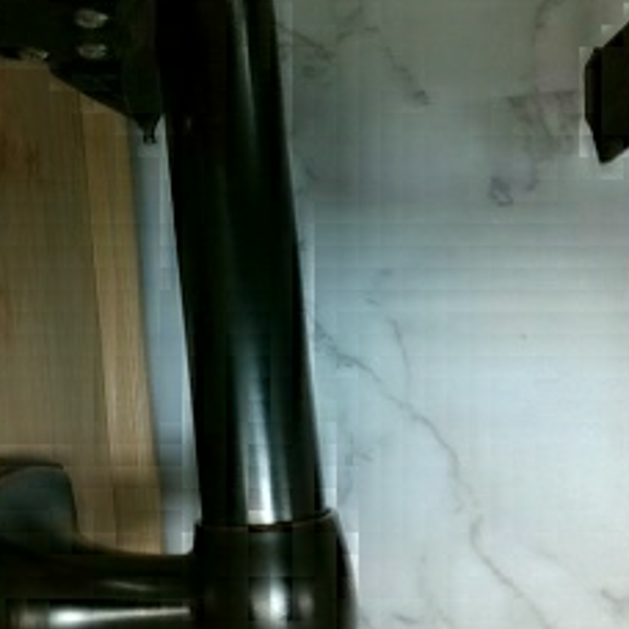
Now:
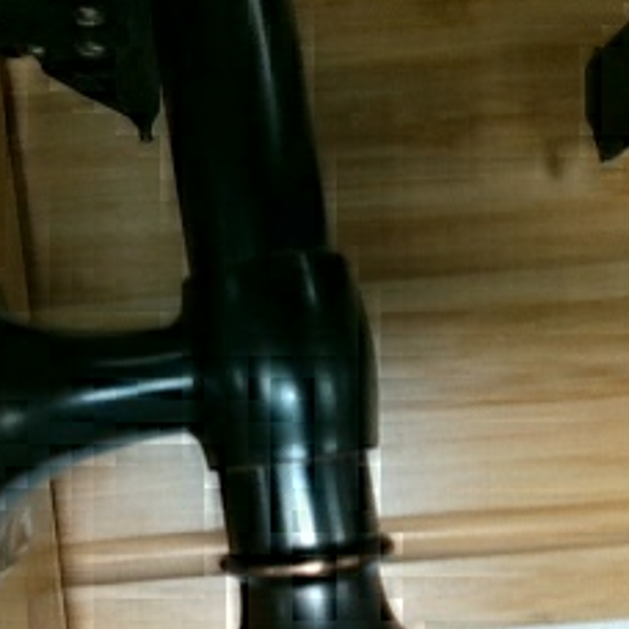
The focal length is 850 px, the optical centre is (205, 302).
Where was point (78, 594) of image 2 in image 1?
out of view
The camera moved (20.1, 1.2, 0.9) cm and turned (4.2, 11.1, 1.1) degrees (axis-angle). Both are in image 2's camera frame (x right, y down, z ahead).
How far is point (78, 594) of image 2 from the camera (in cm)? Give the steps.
Match in image 1: out of view, so can't triangulate
Estimated depth ≈ 19.2 cm
